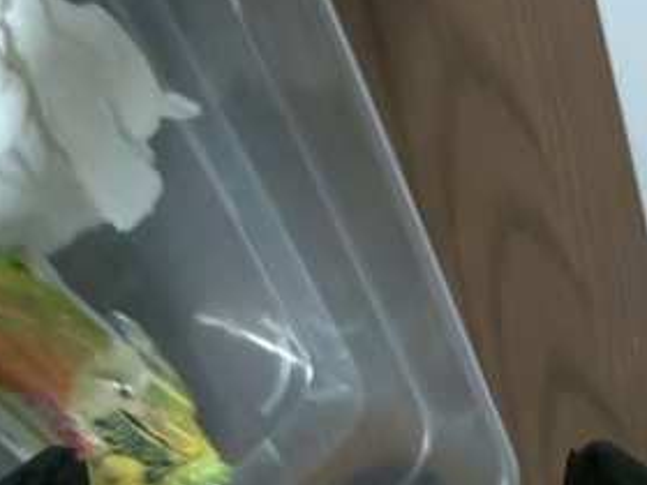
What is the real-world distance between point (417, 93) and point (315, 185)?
70mm

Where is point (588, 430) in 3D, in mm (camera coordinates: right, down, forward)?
(162, 115, 462)

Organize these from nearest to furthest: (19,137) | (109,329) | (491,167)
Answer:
(19,137)
(109,329)
(491,167)

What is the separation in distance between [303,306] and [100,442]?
0.09 m

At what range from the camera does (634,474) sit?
8.2 centimetres

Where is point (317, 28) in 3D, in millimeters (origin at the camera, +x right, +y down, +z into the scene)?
(-2, -81, 281)

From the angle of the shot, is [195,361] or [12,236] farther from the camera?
[195,361]

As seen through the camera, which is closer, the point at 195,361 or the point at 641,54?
the point at 195,361

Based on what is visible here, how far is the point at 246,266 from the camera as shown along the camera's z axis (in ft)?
0.88

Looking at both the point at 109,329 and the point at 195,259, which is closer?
the point at 109,329

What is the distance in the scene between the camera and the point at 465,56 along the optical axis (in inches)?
13.12

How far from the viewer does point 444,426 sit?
9.85 inches

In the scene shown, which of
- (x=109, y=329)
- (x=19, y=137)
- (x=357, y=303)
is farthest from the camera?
(x=357, y=303)

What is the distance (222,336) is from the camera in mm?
274

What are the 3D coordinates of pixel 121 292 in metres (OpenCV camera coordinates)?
(-0.064, 0.016, 0.239)

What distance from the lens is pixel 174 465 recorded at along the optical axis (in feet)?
0.88

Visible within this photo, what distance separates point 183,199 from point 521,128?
19.2cm

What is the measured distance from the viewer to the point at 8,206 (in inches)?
8.08

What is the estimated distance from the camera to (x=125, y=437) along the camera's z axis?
9.89 inches

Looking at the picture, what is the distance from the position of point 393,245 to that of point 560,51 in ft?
0.46

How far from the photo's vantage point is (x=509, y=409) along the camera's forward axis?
1.342 feet

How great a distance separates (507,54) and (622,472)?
293 millimetres

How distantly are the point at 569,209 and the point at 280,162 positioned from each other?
0.646ft
